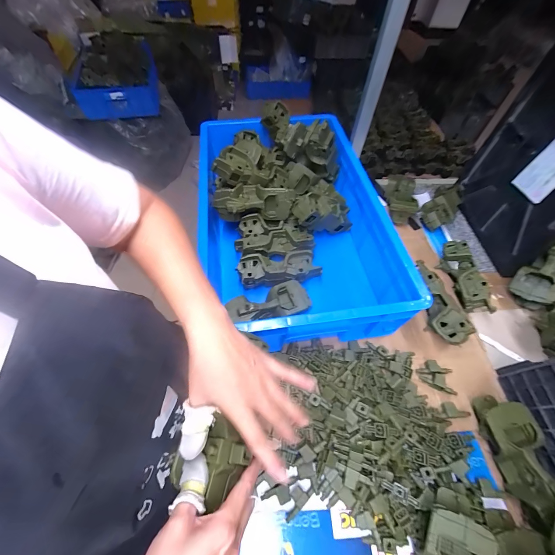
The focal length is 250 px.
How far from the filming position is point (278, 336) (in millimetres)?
439

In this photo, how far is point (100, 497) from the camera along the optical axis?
0.168 metres

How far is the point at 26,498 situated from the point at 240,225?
555mm

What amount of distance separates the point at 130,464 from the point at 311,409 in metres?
0.316

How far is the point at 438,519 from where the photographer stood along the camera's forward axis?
33.8 centimetres

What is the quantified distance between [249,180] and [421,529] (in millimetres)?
700

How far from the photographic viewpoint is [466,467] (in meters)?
0.412

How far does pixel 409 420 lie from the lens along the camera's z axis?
0.435 m

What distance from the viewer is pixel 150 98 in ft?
4.839

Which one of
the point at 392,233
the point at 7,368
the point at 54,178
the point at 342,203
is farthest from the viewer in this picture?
the point at 342,203

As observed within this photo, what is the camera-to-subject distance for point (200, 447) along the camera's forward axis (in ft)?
0.780

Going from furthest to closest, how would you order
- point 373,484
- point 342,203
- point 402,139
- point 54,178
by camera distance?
1. point 402,139
2. point 342,203
3. point 373,484
4. point 54,178

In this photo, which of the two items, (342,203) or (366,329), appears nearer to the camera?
(366,329)

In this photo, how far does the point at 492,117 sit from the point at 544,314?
6.856 ft

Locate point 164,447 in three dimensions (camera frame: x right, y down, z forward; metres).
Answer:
(-0.108, 0.163, 0.244)

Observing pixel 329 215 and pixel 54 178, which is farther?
pixel 329 215

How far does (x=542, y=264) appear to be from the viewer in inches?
22.48

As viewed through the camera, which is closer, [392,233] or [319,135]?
[392,233]

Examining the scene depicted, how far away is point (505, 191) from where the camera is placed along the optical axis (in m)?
0.623

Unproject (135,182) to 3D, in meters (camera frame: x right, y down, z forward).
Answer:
(-0.166, -0.110, 0.297)

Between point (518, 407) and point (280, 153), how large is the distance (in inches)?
29.12

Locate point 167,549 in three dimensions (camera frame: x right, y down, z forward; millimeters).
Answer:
(-83, 205, 192)

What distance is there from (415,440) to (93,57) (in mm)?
2245
